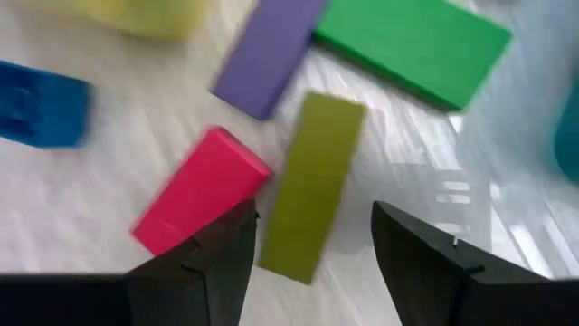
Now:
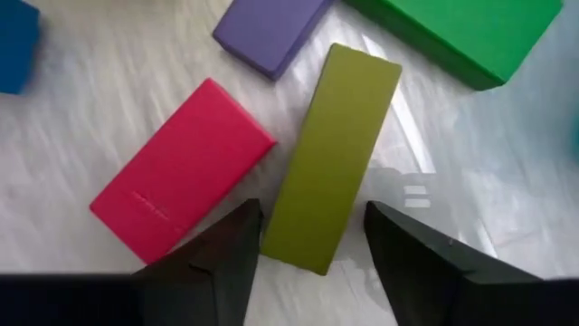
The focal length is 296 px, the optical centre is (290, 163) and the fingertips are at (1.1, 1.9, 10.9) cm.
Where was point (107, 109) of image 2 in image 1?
[138, 150]
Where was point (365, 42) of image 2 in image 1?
[340, 79]
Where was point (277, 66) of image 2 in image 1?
[261, 113]
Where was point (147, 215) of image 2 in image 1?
[174, 238]
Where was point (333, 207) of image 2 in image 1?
[315, 223]
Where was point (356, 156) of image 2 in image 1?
[332, 180]
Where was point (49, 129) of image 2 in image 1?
[100, 168]
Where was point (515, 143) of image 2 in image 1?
[489, 156]
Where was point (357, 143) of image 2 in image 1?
[332, 170]
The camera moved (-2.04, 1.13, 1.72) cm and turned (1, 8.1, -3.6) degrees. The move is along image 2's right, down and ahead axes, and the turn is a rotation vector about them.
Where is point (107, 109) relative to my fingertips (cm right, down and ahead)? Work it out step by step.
Match in image 1: (138, 150)
Lens distortion: small
With the camera's turn undone = (138, 150) rotated by (-1, -8.1, 3.6) degrees = (82, 142)
Parallax in y = 142 - 109 = 33 px
Pixels from centre = 142 - 163 = -21 px
Depth = (focal length × move down - pixels from centre × move ahead) / parallax = (296 × 1.13 - (-21) × 1.72) / 33 = (334.48 - (-36.12)) / 33 = 370.6 / 33 = 11.2 cm
Right of the camera = (x - centre x) × depth / focal length = (107 - 290) × 11.2 / 296 = -6.9 cm
Down from the camera = (y - centre y) × depth / focal length = (109 - 163) × 11.2 / 296 = -2.0 cm
From the fingertips = (right, down, depth) - fingertips = (-6.9, -2.0, 11.2) - (1.1, 1.9, 10.9) = (-8.0, -3.9, 0.3) cm
Between the fingers? no
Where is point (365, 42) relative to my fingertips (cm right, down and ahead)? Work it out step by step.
Match in image 1: (340, 79)
Lens distortion: small
With the camera's turn undone = (340, 79) rotated by (-1, -8.1, 3.6) degrees = (302, 88)
Parallax in x = 302 - 365 = -63 px
Pixels from centre = 302 - 290 = 12 px
Depth = (focal length × move right - pixels from centre × move ahead) / parallax = (296 × (-2.04) - 12 × 1.72) / (-63) = (-603.84 - 20.64) / (-63) = -624.48 / (-63) = 9.9 cm
Right of the camera = (x - centre x) × depth / focal length = (365 - 290) × 9.9 / 296 = 2.5 cm
Down from the camera = (y - centre y) × depth / focal length = (42 - 163) × 9.9 / 296 = -4.0 cm
From the fingertips = (right, down, depth) - fingertips = (2.5, -4.0, 9.9) - (1.1, 1.9, 10.9) = (1.4, -5.9, -1.0) cm
Between the fingers? no
